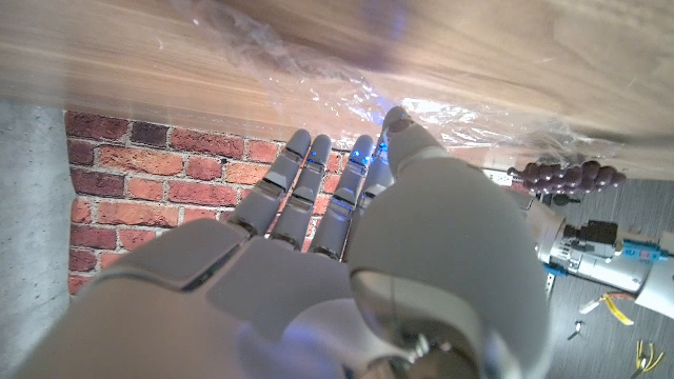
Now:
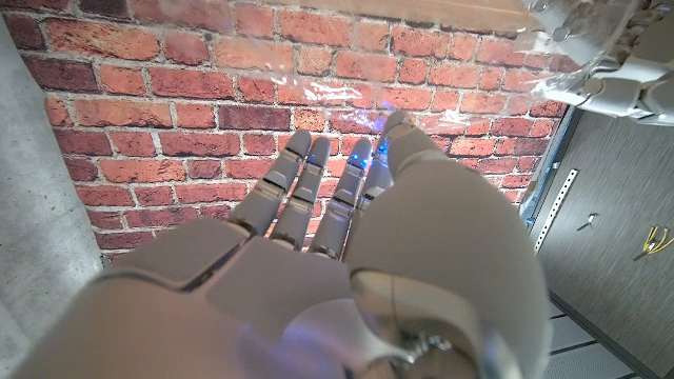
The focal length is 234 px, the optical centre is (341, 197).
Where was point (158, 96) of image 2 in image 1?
[171, 202]
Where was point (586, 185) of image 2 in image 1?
[564, 291]
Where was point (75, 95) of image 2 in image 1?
[102, 199]
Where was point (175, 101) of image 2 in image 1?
[184, 206]
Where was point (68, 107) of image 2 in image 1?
[92, 208]
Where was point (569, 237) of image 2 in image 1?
[562, 346]
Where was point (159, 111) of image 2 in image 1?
[169, 213]
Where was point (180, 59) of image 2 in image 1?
[197, 175]
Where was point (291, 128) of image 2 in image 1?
hidden
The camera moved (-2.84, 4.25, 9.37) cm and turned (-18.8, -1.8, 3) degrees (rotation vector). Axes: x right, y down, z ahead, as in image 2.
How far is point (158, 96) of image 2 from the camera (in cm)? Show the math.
In image 1: (171, 202)
Lens distortion: small, but non-square pixels can throw off triangulation
Depth ≈ 56.4 cm
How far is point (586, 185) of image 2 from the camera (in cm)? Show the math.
In image 1: (564, 291)
Lens distortion: small, but non-square pixels can throw off triangulation
Depth ≈ 165.1 cm
